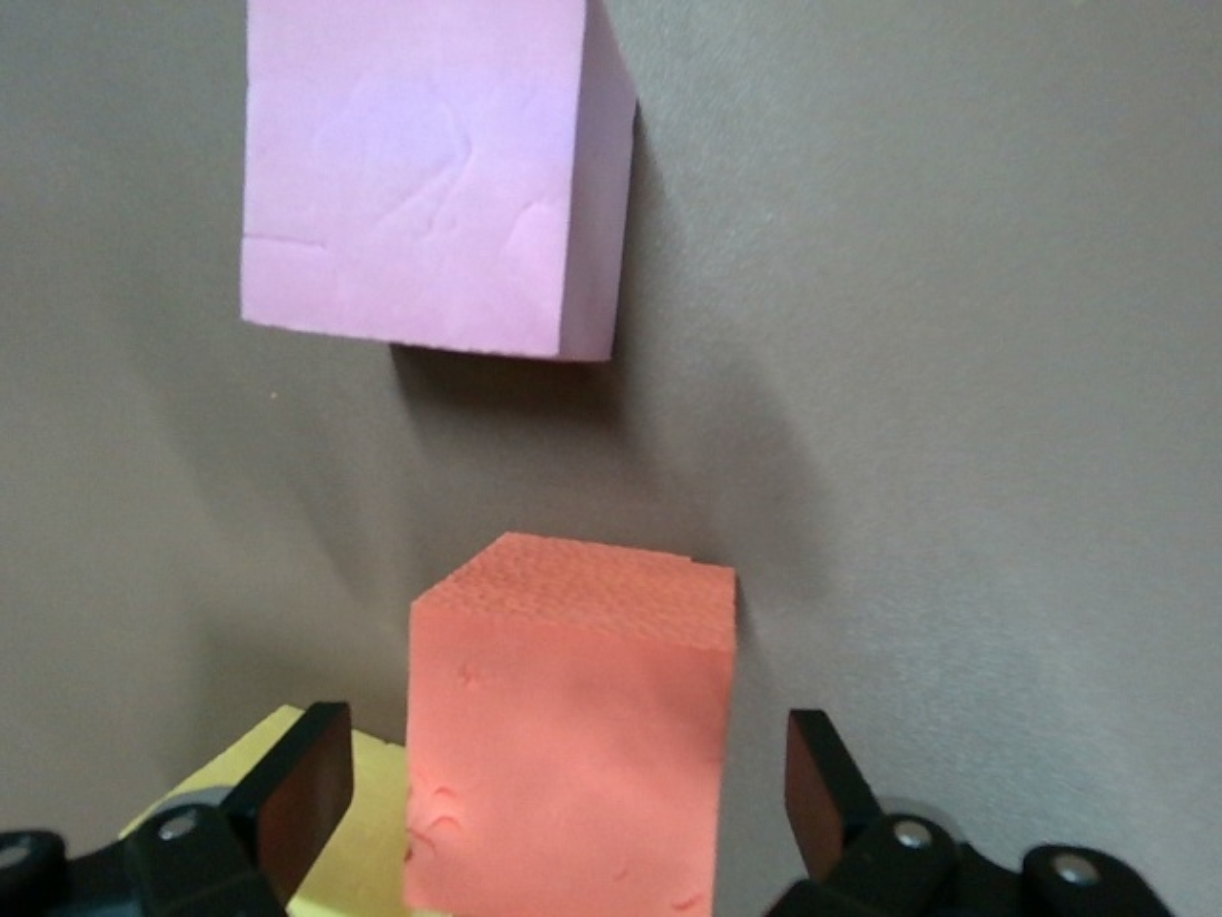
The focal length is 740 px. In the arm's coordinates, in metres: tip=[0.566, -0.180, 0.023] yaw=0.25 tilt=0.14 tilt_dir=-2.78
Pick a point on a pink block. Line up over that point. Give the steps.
Pink block: at (428, 170)
Going straight down, the gripper lands at: (570, 746)
Offset right in the picture ~ -0.015 m
Offset up in the picture ~ 0.115 m
Picture right, in the arm's axes = (cos(yaw), sin(yaw)) = (cos(0.25), sin(0.25)) = (0.969, 0.247)
Picture up, in the arm's axes = (-sin(yaw), cos(yaw)) = (-0.247, 0.969)
Move = offset right * picture right + offset up * picture up = -0.015 * (0.969, 0.247) + 0.115 * (-0.247, 0.969) = (-0.043, 0.108) m
Goal = tip + move = (0.566, -0.180) + (-0.043, 0.108) = (0.523, -0.072) m
Length of the move = sqrt((-0.043)**2 + 0.108**2) = 0.116 m
Lined up before the move (within 0.02 m)? 0.116 >= 0.02, so no
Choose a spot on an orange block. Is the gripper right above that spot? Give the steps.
Orange block: at (569, 746)
Going straight down, the gripper lands at: (570, 746)
Offset right in the picture ~ 0.007 m
Offset up in the picture ~ 0.015 m
Picture right, in the arm's axes = (cos(yaw), sin(yaw)) = (cos(0.25), sin(0.25)) = (0.969, 0.247)
Picture up, in the arm's axes = (-sin(yaw), cos(yaw)) = (-0.247, 0.969)
Move = offset right * picture right + offset up * picture up = 0.007 * (0.969, 0.247) + 0.015 * (-0.247, 0.969) = (0.003, 0.016) m
Goal = tip + move = (0.566, -0.180) + (0.003, 0.016) = (0.569, -0.164) m
Length of the move = sqrt(0.003**2 + 0.016**2) = 0.016 m
Lined up (within 0.02 m)? 0.016 < 0.02, so yes
